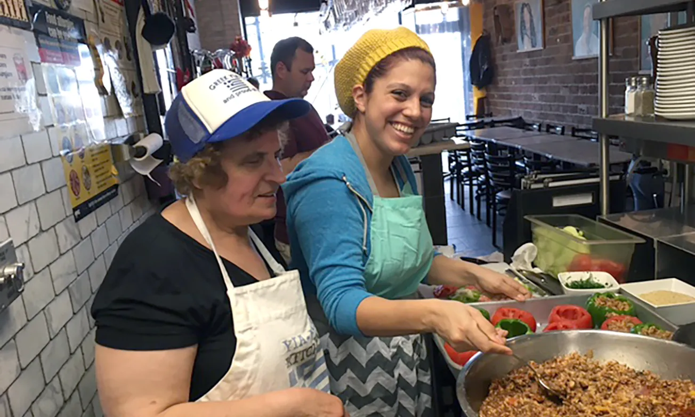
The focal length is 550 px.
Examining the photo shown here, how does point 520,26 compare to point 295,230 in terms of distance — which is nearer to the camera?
point 295,230

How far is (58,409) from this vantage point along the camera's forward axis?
5.41 ft

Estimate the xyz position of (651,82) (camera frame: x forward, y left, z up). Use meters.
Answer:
(2.07, -1.14, 0.47)

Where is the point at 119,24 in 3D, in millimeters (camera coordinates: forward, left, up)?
(2832, 1175, 944)

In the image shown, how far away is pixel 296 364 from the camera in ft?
4.17

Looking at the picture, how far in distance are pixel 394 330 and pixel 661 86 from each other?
1.21 m

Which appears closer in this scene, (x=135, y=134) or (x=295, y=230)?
(x=295, y=230)

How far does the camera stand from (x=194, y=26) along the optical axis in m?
4.95

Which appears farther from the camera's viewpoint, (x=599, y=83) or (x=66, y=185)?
(x=599, y=83)

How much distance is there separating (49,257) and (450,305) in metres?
1.23

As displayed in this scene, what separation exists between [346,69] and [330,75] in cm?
815

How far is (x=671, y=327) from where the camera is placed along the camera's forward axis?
1.58 m

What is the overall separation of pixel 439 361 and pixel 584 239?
704 mm

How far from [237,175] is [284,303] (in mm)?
319

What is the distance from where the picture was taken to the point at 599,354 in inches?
53.8

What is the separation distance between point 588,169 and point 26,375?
8.03 ft

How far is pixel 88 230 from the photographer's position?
2.06 m

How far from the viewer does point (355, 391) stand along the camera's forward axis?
5.34ft

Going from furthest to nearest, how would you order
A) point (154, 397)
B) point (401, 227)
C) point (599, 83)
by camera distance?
point (599, 83) → point (401, 227) → point (154, 397)

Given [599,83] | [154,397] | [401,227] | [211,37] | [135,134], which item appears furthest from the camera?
[211,37]

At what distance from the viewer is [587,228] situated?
221 cm

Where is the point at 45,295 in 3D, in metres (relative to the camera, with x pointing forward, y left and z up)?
(1.63, 0.89, -0.26)

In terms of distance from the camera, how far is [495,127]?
24.5ft
